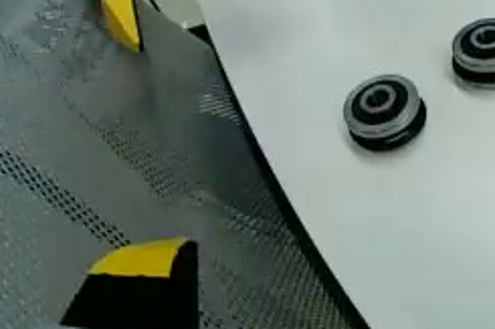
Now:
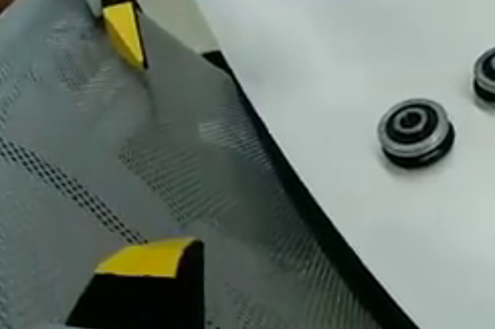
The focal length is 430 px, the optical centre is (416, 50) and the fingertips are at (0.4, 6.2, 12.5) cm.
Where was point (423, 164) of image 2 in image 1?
[391, 146]
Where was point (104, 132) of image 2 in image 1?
[83, 112]
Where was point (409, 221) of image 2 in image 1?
[375, 205]
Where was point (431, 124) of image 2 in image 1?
[400, 102]
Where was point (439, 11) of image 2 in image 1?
out of view
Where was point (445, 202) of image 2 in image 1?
[414, 186]
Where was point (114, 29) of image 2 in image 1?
[109, 8]
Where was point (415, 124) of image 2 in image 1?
[382, 102]
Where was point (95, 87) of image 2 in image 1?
[79, 68]
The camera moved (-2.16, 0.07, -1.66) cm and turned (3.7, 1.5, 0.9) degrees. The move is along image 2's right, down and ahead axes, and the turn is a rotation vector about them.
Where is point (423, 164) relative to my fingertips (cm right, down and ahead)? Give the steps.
Match in image 1: (391, 146)
Lens distortion: small
With the camera's turn undone = (391, 146) rotated by (-3.7, -1.5, -0.9) degrees = (381, 176)
Parallax in x = 381 - 423 = -42 px
Pixels from centre = 381 - 416 = -35 px
Depth = (focal length * move right - pixels from centre * move ahead) / parallax = (430 * (-2.16) - (-35) * (-1.66)) / (-42) = (-928.8 - 58.1) / (-42) = -986.9 / (-42) = 23.5 cm
Right of the camera ~ 0.4 cm
Down from the camera ~ 6.4 cm
Offset = (right, down, depth) - fingertips = (0.4, 6.4, 23.5) - (0.4, 6.2, 12.5) = (0.0, 0.2, 11.0) cm
Would closing now pinch that exact spot? no
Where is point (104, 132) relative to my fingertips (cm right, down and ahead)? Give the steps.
Match in image 1: (83, 112)
Lens distortion: too large to triangulate
Depth ~ 17.7 cm
Right of the camera ~ -16.2 cm
Down from the camera ~ 4.3 cm
Offset = (right, down, depth) - fingertips = (-16.2, 4.3, 17.7) - (0.4, 6.2, 12.5) = (-16.6, -1.9, 5.2) cm
Would closing now pinch that exact spot? no
